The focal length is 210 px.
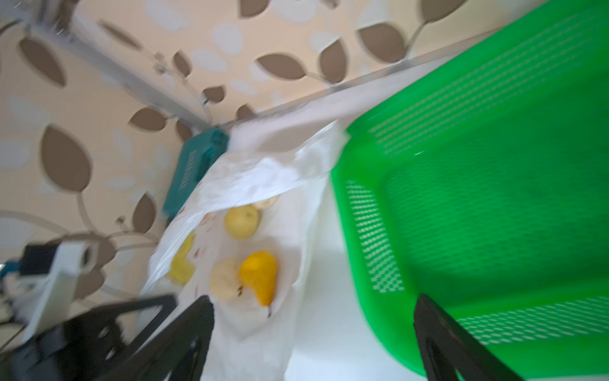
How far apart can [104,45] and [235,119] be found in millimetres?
322

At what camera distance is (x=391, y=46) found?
0.403m

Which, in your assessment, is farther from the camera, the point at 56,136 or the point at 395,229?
the point at 56,136

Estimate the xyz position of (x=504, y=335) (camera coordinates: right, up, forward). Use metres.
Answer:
(0.167, -0.120, 0.183)

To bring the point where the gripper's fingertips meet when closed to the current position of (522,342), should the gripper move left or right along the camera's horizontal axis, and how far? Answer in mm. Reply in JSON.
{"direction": "right", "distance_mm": 170}

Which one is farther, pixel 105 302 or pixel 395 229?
pixel 105 302

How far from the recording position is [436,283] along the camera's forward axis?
0.856 feet

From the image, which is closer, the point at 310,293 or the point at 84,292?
the point at 310,293

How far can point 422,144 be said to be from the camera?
1.029 ft

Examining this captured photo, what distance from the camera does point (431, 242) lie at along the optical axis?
0.908 ft

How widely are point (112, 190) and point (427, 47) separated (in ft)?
2.655

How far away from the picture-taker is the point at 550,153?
0.239m

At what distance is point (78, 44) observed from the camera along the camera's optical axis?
1.724 feet

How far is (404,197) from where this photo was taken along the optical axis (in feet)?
1.029

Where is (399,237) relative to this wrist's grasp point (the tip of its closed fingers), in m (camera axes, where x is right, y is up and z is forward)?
(0.126, -0.015, 0.204)

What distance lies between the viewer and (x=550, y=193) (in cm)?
22.9

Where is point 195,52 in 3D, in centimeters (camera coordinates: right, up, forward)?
(-25.4, 27.8, 47.4)

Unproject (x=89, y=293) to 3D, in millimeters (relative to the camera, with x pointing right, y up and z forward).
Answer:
(-555, -250, 536)

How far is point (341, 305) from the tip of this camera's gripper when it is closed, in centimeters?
25.3

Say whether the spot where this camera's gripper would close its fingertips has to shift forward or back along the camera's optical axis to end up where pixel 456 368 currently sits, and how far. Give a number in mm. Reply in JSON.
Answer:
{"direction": "back", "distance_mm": 26}

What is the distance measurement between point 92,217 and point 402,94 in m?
0.746

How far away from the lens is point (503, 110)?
0.275 meters

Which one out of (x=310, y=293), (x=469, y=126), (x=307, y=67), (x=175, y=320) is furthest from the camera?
(x=307, y=67)

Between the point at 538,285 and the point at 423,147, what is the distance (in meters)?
0.190

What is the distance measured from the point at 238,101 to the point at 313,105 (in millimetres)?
228

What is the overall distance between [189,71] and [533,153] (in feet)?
2.175

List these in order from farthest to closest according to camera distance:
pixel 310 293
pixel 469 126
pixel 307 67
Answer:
1. pixel 307 67
2. pixel 310 293
3. pixel 469 126
